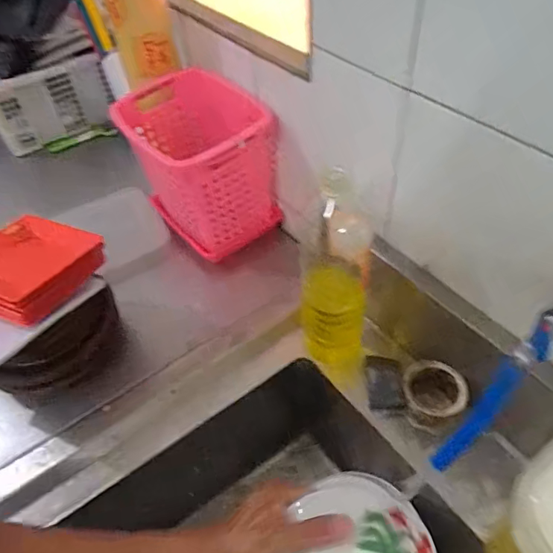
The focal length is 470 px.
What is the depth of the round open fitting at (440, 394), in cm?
60.3
